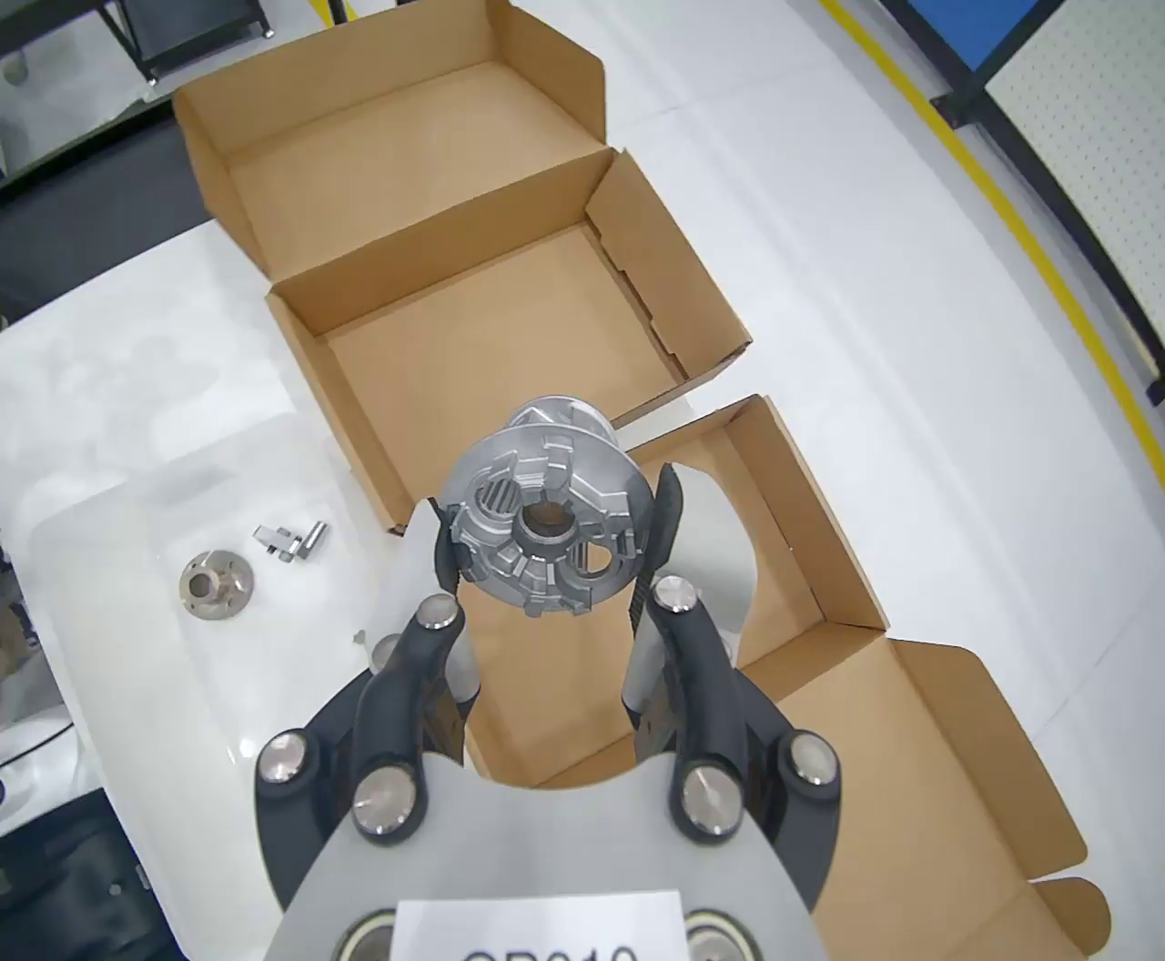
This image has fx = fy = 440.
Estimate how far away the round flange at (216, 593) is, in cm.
34.3
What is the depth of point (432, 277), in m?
0.41
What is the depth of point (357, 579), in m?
0.36
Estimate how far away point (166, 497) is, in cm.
36.0
